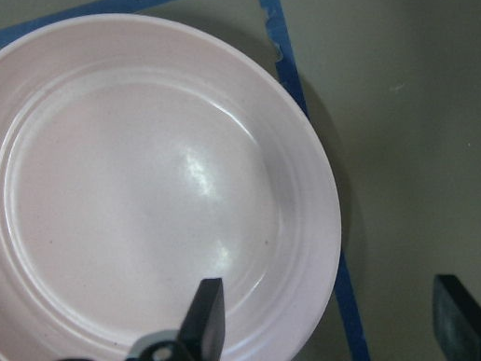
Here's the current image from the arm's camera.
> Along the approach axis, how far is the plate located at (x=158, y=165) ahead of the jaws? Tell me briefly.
6.9 cm or so.
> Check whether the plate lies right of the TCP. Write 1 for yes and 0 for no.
0
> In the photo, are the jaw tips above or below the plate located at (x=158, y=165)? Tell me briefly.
In the photo, the jaw tips are below the plate located at (x=158, y=165).
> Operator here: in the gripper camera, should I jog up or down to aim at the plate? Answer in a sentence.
Head up to aim at the plate.
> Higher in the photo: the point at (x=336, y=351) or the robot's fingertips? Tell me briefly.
In the photo, the robot's fingertips appear higher than the point at (x=336, y=351).
